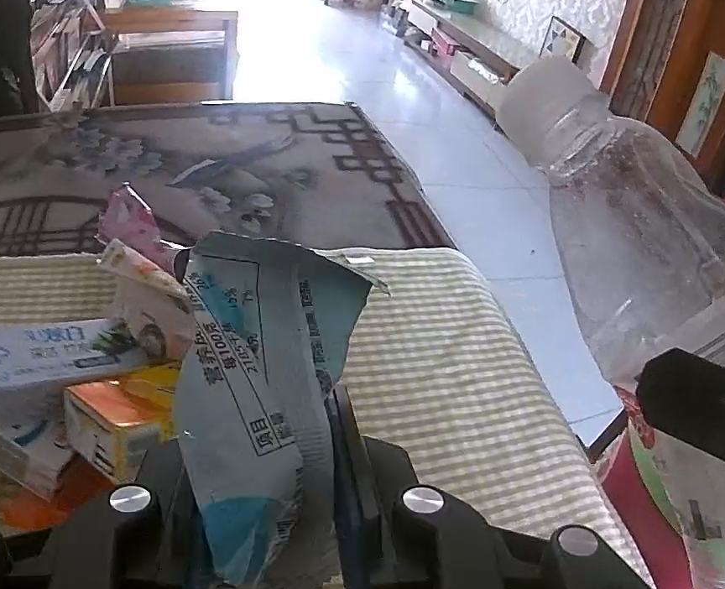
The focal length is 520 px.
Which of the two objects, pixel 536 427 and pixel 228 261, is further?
pixel 536 427

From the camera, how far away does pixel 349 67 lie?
3.129m

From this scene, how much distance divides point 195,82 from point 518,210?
1.469 meters

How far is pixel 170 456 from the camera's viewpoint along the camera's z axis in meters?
0.089

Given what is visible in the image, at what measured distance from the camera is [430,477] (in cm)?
34.9

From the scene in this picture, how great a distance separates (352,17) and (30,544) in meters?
4.850

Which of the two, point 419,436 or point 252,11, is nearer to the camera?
point 419,436

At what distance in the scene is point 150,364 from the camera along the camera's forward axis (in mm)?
299

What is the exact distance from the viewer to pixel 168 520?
7.4 centimetres

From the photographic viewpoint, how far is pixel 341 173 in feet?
2.040

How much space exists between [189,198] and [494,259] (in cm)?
150.2

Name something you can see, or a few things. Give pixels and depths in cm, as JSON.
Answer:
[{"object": "leftover boxes", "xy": [42, 383], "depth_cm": 24.0}, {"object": "striped table", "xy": [444, 383], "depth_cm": 41.3}, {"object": "torn wrapper", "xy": [260, 383], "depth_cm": 9.0}]

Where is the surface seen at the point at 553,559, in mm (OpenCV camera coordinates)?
(31, 41, 70)

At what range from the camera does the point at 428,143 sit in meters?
2.474

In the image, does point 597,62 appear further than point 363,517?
Yes

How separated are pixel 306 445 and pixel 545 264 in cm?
196.0

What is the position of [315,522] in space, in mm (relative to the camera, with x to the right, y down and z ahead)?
(-7, 43, 90)

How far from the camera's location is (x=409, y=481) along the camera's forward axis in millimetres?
90
